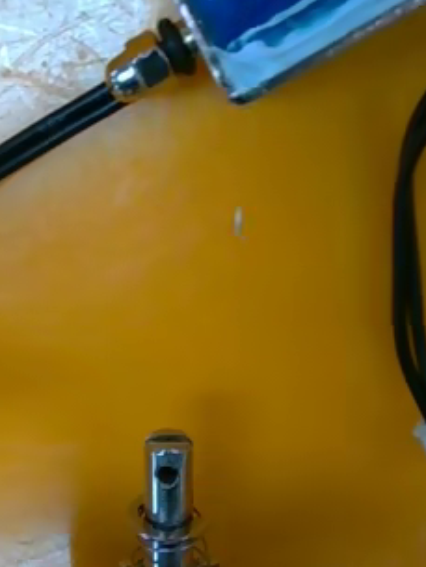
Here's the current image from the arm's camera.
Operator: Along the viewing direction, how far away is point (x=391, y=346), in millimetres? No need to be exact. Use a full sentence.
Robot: The depth of point (x=391, y=346) is 92 millimetres.
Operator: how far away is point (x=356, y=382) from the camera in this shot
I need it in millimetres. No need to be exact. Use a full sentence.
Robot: From where the picture was taken, point (x=356, y=382) is about 94 millimetres away.
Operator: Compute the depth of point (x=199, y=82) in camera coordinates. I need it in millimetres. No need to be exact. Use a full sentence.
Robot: As far as I can tell, point (x=199, y=82) is 83 millimetres from the camera.
